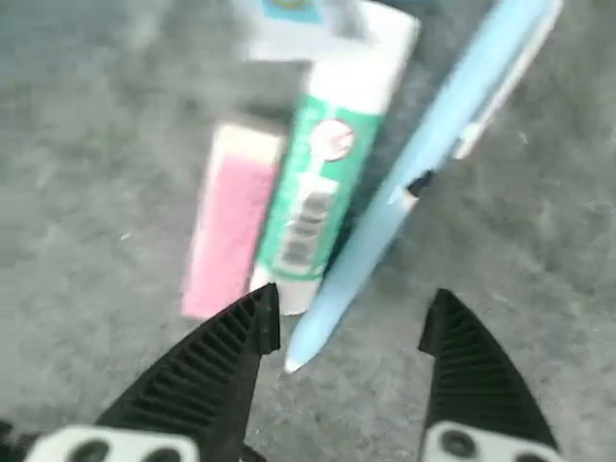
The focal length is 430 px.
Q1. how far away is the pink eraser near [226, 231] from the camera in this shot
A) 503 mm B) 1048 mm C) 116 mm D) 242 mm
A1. C) 116 mm

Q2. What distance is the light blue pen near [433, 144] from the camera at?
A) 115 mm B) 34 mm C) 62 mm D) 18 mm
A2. A) 115 mm

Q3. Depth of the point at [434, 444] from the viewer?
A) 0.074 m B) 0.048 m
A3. A) 0.074 m

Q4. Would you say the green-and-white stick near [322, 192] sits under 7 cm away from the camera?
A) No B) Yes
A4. A) No

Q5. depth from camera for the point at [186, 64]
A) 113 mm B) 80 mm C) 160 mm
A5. A) 113 mm

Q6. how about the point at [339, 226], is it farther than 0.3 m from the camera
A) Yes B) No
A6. B) No

